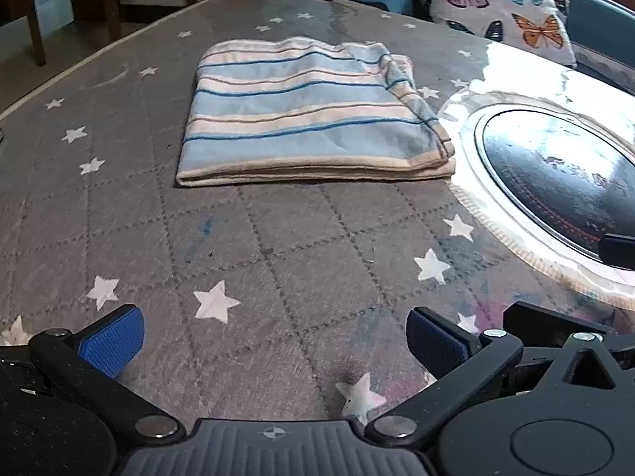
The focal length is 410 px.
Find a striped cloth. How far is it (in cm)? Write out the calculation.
Pixel: (295, 107)
Endpoints: (189, 113), (428, 106)
Apparent size = sqrt((428 - 189)^2 + (113 - 106)^2) = 239 px
True size ≈ 19.3 cm
Distance = focal length * true size / apparent size = 410 * 19.3 / 239 = 33.1 cm
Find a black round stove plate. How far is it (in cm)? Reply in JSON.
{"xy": [562, 172], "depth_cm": 30.8}
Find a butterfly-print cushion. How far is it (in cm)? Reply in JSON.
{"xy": [503, 3], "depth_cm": 124.7}
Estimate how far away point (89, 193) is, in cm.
28.1
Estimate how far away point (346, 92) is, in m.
0.330
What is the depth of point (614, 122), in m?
0.392
